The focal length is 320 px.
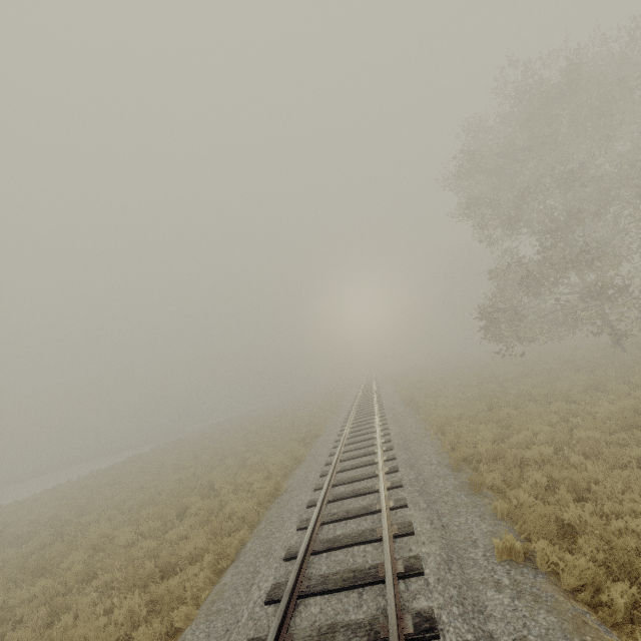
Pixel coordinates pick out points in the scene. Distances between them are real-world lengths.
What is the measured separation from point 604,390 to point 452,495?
1033 centimetres

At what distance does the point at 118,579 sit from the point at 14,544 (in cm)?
1046

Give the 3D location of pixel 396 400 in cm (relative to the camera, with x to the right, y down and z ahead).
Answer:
(552, 581, 2339)

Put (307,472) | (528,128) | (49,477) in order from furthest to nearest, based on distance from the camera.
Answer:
(49,477) → (528,128) → (307,472)

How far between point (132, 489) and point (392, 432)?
1511cm

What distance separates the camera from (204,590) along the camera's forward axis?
21.0 feet

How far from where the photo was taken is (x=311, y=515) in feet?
25.2

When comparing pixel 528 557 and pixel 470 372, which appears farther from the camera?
pixel 470 372

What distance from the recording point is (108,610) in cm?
697

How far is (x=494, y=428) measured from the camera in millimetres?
11242

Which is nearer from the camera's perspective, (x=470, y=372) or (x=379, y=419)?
(x=379, y=419)

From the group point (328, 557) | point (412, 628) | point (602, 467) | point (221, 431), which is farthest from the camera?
point (221, 431)

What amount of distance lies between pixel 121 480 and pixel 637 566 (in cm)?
2704

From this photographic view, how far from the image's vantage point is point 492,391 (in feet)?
56.9

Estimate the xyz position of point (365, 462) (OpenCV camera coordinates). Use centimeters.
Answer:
(144, 458, 1036)

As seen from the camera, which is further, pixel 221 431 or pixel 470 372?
pixel 221 431

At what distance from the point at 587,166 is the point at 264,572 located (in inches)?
799

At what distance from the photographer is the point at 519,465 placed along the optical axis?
881 centimetres

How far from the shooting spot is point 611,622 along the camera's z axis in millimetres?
3707

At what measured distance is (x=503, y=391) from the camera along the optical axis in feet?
53.1

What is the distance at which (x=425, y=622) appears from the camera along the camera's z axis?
381 centimetres
